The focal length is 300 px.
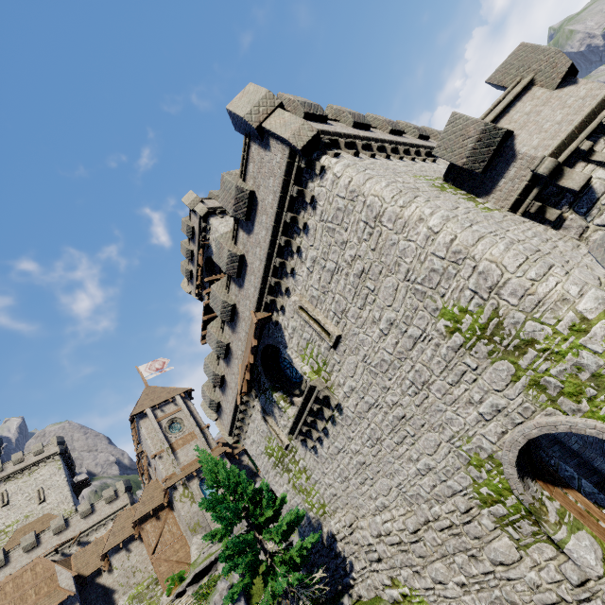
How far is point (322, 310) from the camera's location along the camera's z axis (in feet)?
38.4

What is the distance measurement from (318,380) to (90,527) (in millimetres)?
49369

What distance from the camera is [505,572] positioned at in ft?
27.7

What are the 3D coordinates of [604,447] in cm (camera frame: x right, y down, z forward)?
(1232, 592, 1234)

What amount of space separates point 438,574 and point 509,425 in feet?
20.9

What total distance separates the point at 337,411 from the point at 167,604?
25.8m

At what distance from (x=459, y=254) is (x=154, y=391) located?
1579 inches

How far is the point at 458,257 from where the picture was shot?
7.54 metres

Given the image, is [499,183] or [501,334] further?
[499,183]

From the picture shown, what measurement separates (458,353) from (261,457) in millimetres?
15854

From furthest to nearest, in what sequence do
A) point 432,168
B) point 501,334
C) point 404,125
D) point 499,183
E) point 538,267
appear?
point 404,125
point 432,168
point 499,183
point 501,334
point 538,267

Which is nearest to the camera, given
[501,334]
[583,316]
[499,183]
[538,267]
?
[583,316]

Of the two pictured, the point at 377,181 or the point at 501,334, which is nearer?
the point at 501,334

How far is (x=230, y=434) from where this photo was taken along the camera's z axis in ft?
70.9

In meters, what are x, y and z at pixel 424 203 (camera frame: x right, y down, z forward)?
(3.34, -2.70, 8.27)

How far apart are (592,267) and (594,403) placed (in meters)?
3.36

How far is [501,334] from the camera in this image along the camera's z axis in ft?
23.9

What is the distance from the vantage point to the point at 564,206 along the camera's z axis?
9.38 metres

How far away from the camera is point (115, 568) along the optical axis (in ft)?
94.0

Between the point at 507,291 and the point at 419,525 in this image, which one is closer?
the point at 507,291

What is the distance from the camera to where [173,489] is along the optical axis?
29562 mm

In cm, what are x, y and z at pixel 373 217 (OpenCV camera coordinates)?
(213, -252, 901)

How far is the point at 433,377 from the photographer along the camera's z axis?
8.94m
